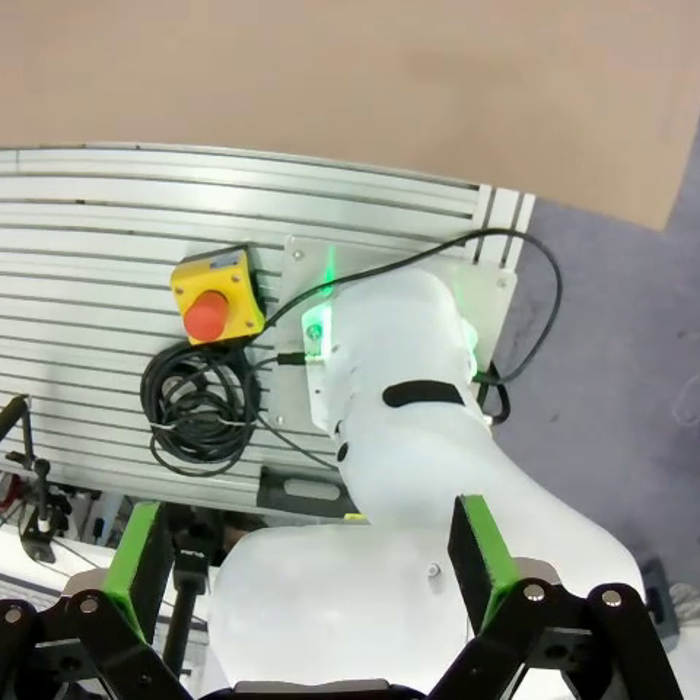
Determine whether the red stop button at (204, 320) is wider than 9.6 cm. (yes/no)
No
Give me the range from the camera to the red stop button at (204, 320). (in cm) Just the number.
45.7
